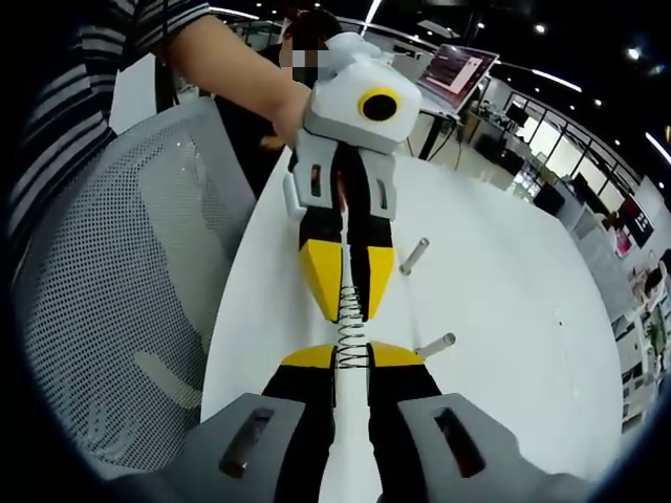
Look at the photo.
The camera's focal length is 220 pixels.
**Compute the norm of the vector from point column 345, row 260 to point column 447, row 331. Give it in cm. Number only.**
15.3

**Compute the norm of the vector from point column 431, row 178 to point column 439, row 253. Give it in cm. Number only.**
25.6

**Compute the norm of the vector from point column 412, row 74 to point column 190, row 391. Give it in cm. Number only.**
551.7

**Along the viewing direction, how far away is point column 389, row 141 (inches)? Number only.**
6.0

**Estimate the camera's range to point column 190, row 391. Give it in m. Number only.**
0.149

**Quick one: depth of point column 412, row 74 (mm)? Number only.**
3609

